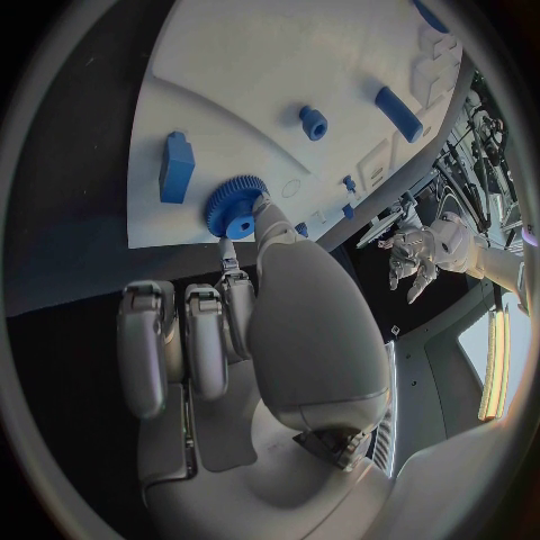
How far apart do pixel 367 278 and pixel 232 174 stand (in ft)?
8.909

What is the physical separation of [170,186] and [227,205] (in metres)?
0.056

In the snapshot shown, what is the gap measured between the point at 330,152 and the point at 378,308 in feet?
9.082

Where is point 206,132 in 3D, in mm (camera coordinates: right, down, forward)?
(-34, -62, 68)

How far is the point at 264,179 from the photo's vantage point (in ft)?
0.402

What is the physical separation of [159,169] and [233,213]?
0.195ft

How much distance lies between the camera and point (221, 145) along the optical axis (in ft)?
0.261

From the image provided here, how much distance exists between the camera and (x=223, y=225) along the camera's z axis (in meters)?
0.124

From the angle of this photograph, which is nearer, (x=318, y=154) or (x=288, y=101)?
(x=288, y=101)

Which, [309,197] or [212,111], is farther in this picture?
[309,197]

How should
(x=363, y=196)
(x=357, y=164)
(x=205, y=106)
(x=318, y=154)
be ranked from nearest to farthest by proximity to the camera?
(x=205, y=106) → (x=318, y=154) → (x=357, y=164) → (x=363, y=196)

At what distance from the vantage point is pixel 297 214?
0.684 ft

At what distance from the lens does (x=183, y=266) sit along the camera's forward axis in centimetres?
18.2

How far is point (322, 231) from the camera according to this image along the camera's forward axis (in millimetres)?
343

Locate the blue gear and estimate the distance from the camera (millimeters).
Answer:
[233,206], 113 millimeters

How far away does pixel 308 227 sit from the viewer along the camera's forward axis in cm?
27.7

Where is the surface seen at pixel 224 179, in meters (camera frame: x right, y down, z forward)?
(-0.031, -0.054, 0.103)

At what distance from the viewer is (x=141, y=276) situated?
14.4 centimetres
